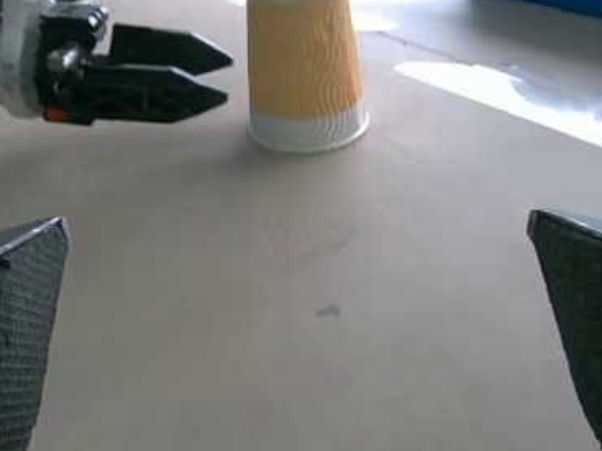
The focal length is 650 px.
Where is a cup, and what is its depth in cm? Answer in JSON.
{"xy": [305, 74], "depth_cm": 32.7}
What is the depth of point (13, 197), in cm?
34.4
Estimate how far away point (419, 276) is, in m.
0.245
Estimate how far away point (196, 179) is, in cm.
33.3
